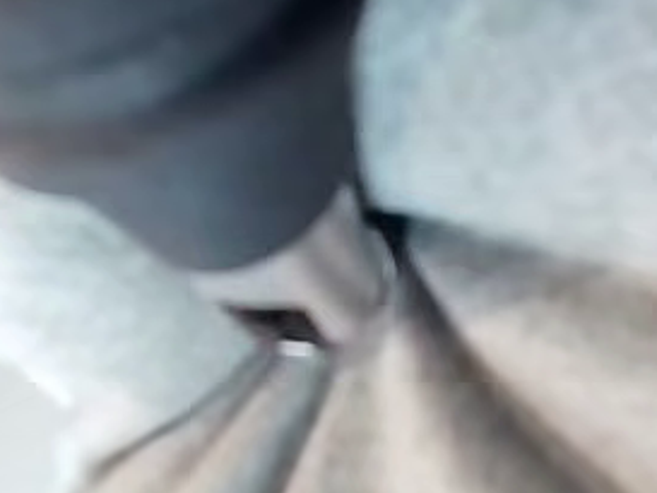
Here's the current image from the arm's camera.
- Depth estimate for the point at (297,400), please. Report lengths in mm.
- Estimated at 110 mm.
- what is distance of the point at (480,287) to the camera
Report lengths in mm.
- 96 mm from the camera.
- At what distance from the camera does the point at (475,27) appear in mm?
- The camera is 79 mm from the point at (475,27).
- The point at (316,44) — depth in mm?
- About 75 mm from the camera.
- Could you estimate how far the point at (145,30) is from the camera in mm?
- Estimated at 66 mm.
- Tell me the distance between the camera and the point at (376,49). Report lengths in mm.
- Roughly 87 mm from the viewpoint.
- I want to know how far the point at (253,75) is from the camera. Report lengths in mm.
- About 72 mm from the camera.
